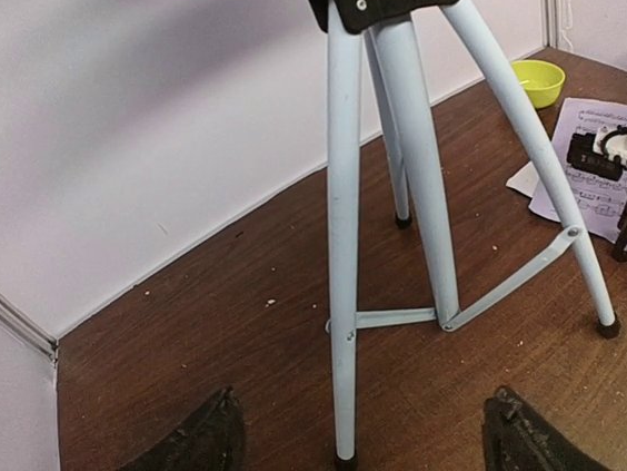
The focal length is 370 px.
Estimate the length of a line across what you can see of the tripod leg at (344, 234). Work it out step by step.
Physical span: about 1.3 cm
Endpoints: (329, 234), (356, 234)
Span in pixels = 356 - 329 = 27 px
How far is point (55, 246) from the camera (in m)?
0.423
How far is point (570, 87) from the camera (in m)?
0.567
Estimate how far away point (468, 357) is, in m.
0.303
